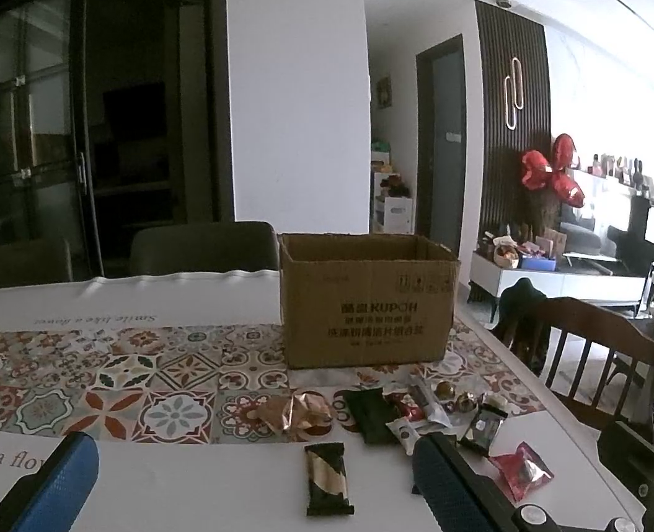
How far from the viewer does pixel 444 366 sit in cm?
52.4

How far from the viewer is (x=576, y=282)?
250.7 centimetres

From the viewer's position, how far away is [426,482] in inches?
3.72

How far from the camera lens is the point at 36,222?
4.997ft

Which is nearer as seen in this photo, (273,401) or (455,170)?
(273,401)

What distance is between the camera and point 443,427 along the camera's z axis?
38.4 centimetres

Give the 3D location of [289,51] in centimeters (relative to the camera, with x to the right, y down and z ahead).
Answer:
(-11.4, -92.7, 145.2)

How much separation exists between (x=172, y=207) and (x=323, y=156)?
0.758m

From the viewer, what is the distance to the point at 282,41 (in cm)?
143.1

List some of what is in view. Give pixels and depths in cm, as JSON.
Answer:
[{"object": "open cardboard box", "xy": [367, 302], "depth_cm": 47.8}, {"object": "patterned runner", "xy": [111, 389], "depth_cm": 41.8}, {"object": "crumpled gold wrapper", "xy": [299, 411], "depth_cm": 36.5}, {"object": "pink packet", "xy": [521, 470], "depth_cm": 30.0}]

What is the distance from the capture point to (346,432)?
38.0 centimetres

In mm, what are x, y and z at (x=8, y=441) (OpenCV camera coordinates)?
(-359, 190, 287)

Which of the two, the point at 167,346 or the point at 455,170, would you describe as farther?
the point at 455,170

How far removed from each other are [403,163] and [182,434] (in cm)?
405.7

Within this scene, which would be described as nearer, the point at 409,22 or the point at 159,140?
the point at 159,140

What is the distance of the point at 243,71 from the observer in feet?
4.715

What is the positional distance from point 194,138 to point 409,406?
1.593 meters

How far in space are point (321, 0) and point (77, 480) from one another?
1826mm
